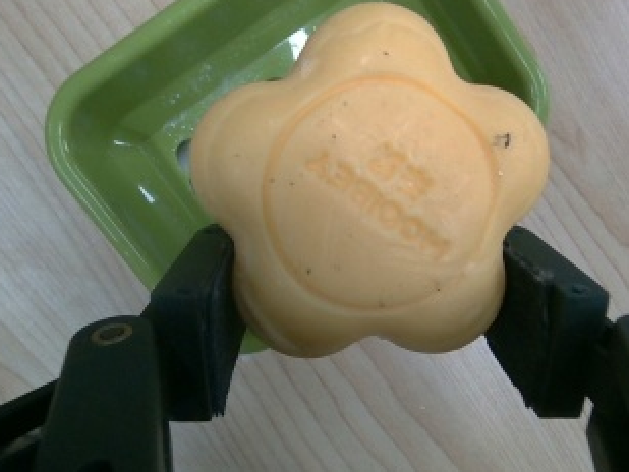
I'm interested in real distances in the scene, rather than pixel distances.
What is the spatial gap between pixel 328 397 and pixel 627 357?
0.398 ft

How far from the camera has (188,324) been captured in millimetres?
68

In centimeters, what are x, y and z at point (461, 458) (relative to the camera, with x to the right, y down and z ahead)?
(5.7, 8.7, 17.0)

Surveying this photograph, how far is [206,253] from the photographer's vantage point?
80 mm

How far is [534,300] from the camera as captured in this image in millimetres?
73

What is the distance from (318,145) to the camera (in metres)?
0.067

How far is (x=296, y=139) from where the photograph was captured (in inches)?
2.67

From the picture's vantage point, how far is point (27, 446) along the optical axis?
2.35 inches

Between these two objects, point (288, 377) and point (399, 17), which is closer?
point (399, 17)

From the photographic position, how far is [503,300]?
0.082 metres

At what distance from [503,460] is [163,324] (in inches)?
6.28

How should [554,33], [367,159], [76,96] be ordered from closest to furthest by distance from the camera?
[367,159]
[76,96]
[554,33]

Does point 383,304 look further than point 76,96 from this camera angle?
No

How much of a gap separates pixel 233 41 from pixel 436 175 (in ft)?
0.326

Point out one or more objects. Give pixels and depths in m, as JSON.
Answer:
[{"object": "green soap dish", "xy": [108, 106], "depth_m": 0.130}, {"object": "flower-shaped orange soap bar", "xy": [367, 178], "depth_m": 0.067}]

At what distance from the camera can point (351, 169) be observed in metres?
0.067

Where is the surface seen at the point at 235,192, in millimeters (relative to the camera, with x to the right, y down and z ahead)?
(-13, -7, 71)
